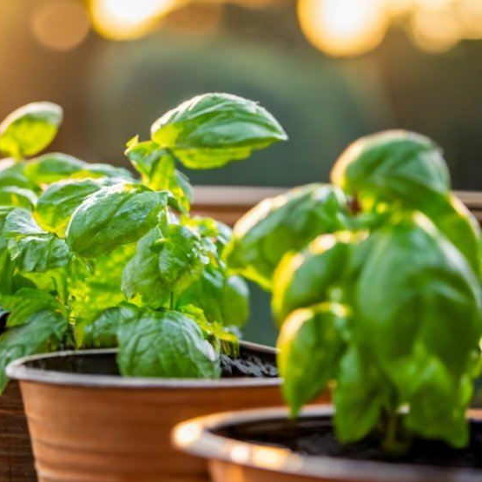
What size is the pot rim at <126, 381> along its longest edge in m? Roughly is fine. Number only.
0.14

